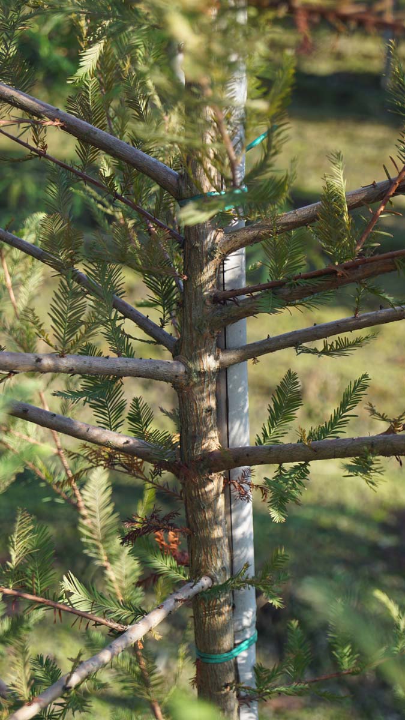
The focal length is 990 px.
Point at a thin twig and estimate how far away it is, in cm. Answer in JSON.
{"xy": [65, 464], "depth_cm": 135.0}
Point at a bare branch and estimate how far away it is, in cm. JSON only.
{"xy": [87, 432], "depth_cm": 106.2}
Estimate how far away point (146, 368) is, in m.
1.040
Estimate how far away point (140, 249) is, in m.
1.025
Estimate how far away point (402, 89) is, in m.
0.940
